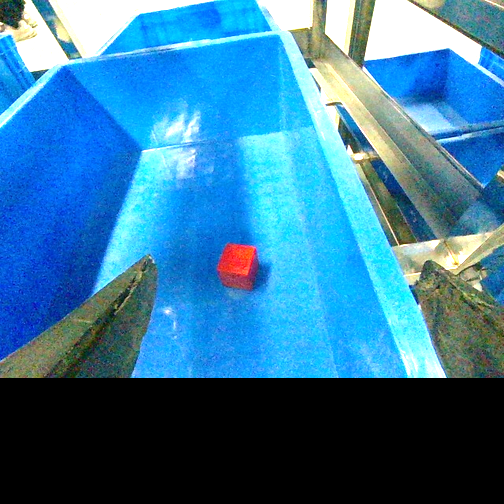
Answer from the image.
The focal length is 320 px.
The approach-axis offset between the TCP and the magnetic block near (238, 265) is 6.7 in.
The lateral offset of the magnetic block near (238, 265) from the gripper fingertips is 1.4 in left.
